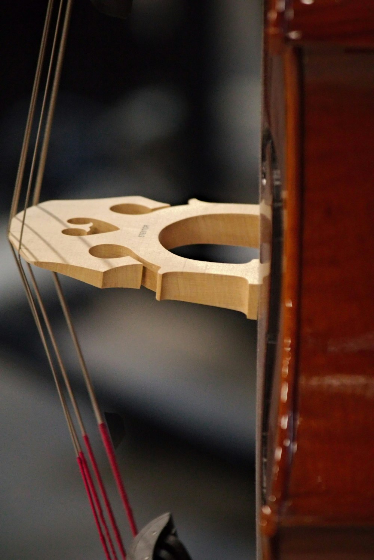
Find the distance between the bridge cutout hole at column 213, row 238 and the camera. [inches] Reply in plain English.
Answer:
Roughly 12.6in from the viewpoint.
What's the as-the-crow-flies distance from the bridge heart-shaped cutout at column 90, row 228 to the bridge cutout hole at column 213, row 238? [inches] Reply in plain English.
Answer:
I'd say 1.9in.
the spot at column 248, row 394 further from lens than the bridge heart-shaped cutout
Reply YES or NO.
Answer:
YES
What's the as-the-crow-flies distance from the spot at column 172, row 291 to the spot at column 360, row 289? [inches] Reply in plain English.
Answer:
That's roughly 3.0in.
Between the spot at column 248, row 394 and the spot at column 223, row 255, how far is it? [inches] Reply in plain English.
Answer:
They're about 2.6in apart.
distance from camera to the spot at column 360, row 289? [inches] Reply in plain English.
Answer:
7.6in, roughly.
How far into the scene is the spot at column 223, row 255, counting from the camera? [inches] Reply in plain English.
Answer:
The depth is 15.3in.
